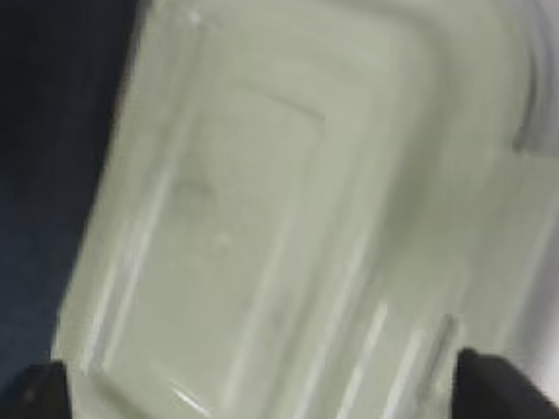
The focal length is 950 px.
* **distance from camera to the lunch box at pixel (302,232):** 0.178 metres.
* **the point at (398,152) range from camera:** 0.166 metres.
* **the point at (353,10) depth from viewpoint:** 0.172 metres.
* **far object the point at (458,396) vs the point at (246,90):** The point at (246,90).
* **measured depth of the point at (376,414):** 0.173 metres.
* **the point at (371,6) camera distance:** 0.170 metres.
